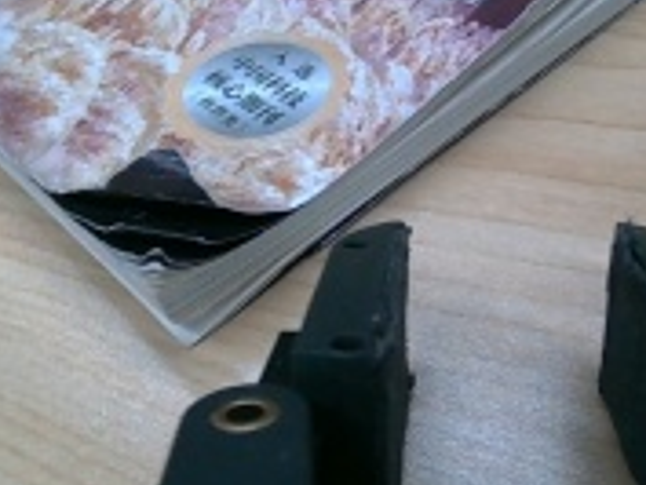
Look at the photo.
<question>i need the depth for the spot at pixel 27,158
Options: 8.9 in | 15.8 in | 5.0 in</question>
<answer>5.0 in</answer>
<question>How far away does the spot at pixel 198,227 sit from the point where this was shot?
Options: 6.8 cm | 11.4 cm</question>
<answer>11.4 cm</answer>
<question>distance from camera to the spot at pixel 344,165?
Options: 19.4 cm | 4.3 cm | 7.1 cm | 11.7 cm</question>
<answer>11.7 cm</answer>
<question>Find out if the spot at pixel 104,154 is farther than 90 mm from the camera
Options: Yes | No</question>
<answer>Yes</answer>
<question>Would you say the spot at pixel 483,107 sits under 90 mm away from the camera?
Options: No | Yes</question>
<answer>No</answer>
